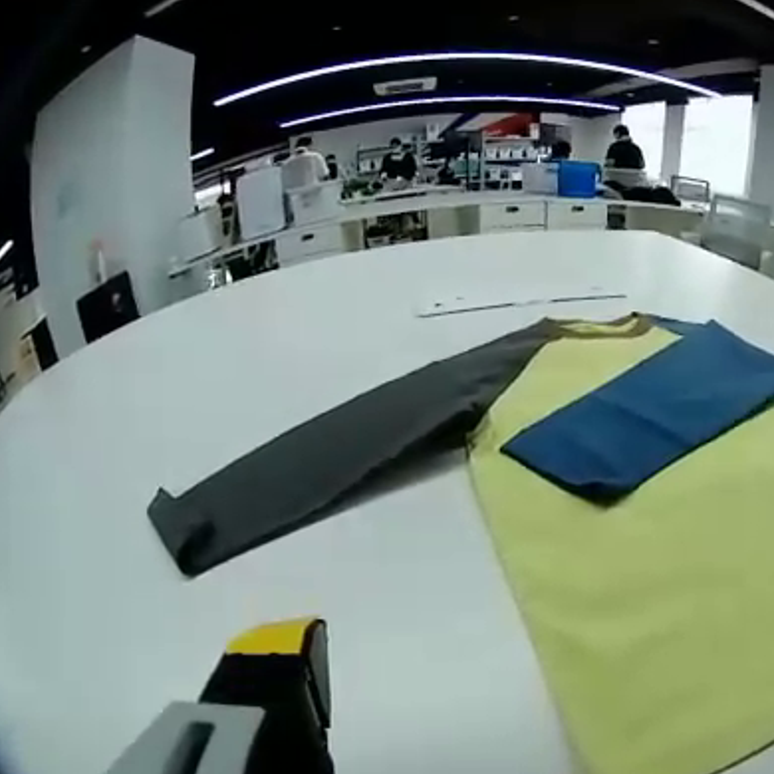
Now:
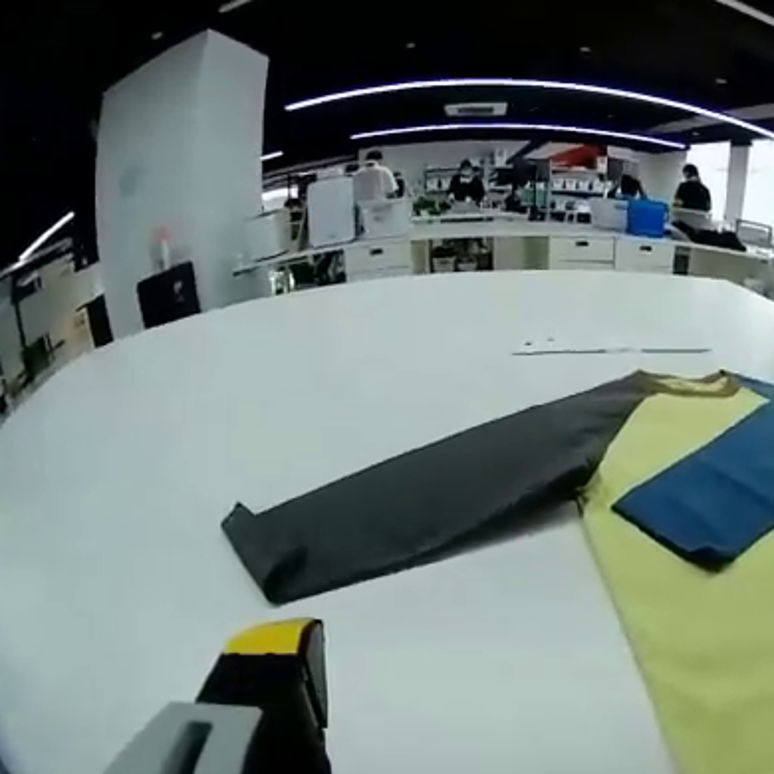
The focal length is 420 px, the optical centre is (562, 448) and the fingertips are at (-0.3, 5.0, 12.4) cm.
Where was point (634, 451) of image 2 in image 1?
[529, 394]
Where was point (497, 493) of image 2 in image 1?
[384, 446]
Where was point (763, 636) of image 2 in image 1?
[660, 570]
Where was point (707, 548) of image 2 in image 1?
[597, 482]
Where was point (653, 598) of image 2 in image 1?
[538, 536]
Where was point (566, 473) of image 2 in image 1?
[450, 418]
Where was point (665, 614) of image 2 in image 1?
[551, 551]
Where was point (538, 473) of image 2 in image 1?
[426, 423]
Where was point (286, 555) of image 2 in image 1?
[194, 530]
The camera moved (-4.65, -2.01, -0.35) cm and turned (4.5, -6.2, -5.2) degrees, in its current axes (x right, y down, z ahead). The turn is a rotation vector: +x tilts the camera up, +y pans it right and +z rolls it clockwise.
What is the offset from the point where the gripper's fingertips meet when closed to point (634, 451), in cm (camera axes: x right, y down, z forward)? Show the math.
Same point in image 1: (529, 394)
Lens distortion: small
Corrected for the turn = (529, 394) rotated by (-4.5, 6.2, 5.2) degrees = (578, 427)
Disparity in x = 578 - 634 = -56 px
Pixels from centre = 578 - 562 = 16 px
Depth = (focal length × move right - pixels from centre × move ahead) / disparity = (420 × (-4.65) - 16 × (-0.35)) / (-56) = (-1953 - (-5.6)) / (-56) = -1947.4 / (-56) = 34.8 cm
Right of the camera = (x - centre x) × depth / focal length = (634 - 562) × 34.8 / 420 = 6.0 cm
Down from the camera = (y - centre y) × depth / focal length = (451 - 448) × 34.8 / 420 = 0.2 cm
Offset = (right, down, depth) - fingertips = (6.0, 0.2, 34.8) - (-0.3, 5.0, 12.4) = (6.3, -4.8, 22.4) cm
Would closing now pinch that exact spot? no
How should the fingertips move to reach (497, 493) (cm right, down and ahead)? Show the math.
Same point in image 1: (384, 446)
Lens distortion: too large to triangulate
Depth by eye ≈ 28.6 cm
Right of the camera = (x - centre x) × depth / focal length = (497 - 562) × 28.6 / 420 = -4.4 cm
Down from the camera = (y - centre y) × depth / focal length = (493 - 448) × 28.6 / 420 = 3.1 cm
Offset = (right, down, depth) - fingertips = (-4.4, 3.1, 28.6) - (-0.3, 5.0, 12.4) = (-4.1, -1.9, 16.2) cm
Would closing now pinch that exact spot? no
